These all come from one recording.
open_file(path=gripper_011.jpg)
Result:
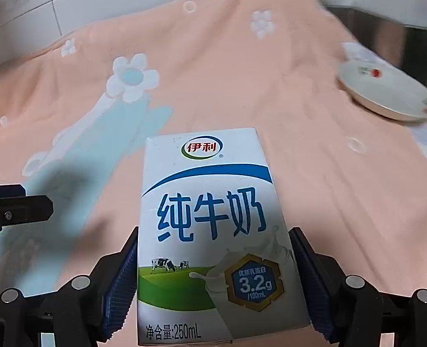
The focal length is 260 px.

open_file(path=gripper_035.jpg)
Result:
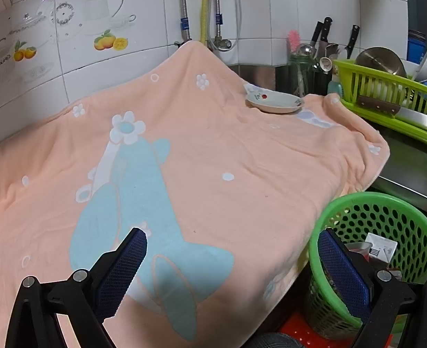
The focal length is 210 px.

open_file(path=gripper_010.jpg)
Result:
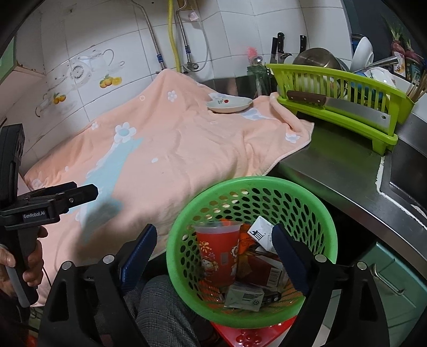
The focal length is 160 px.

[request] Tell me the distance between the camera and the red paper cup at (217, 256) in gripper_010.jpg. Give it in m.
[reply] About 0.245m.
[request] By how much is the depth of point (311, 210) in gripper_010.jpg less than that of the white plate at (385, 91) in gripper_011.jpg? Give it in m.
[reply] 0.101m.
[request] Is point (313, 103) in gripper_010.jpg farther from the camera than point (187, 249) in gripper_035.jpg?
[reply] Yes.
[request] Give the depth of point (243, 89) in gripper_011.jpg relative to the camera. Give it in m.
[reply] About 0.381m.
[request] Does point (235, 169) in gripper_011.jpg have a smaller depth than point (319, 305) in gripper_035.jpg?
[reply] Yes.
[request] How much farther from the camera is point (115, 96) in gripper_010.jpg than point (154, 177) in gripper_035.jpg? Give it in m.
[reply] 0.159m.
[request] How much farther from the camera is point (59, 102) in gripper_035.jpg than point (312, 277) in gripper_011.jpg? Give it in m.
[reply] 0.330m.
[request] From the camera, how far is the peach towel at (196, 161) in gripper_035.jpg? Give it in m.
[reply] About 0.405m.
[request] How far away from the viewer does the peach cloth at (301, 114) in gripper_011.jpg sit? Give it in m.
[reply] About 0.325m.
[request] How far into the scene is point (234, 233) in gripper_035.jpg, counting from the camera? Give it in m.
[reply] About 0.260m.
